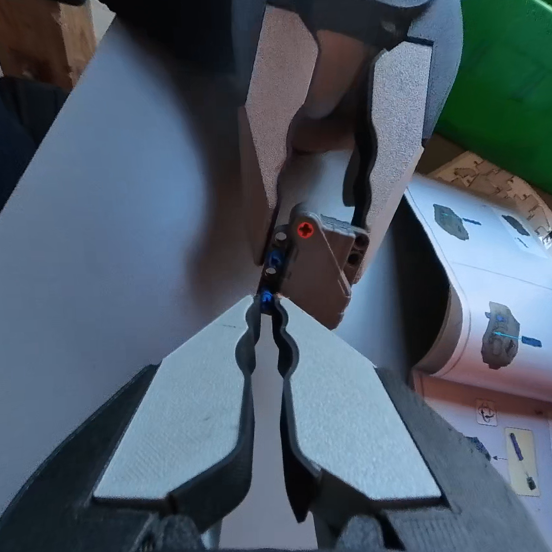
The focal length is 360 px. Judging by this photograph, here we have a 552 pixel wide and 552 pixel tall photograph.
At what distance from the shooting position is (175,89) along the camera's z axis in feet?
0.890

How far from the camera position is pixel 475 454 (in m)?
0.069

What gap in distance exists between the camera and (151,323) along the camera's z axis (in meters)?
0.187

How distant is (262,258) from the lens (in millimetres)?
163

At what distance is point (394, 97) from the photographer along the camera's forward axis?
0.548ft

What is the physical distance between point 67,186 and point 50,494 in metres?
0.192

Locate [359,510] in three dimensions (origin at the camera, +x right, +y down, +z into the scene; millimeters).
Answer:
(15, 42, 58)

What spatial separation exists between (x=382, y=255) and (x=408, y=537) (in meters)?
0.220

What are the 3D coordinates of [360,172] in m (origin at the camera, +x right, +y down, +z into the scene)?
(0.038, -0.045, 0.173)

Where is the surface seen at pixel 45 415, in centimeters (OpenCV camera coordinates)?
(-10.4, 6.4, 15.2)

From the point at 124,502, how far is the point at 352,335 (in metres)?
0.180

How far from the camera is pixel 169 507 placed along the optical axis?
0.187 ft

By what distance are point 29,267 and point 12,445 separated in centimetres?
8.7

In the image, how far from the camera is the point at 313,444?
0.069 m

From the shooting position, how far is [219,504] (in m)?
0.064

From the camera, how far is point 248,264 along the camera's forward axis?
22.3 cm
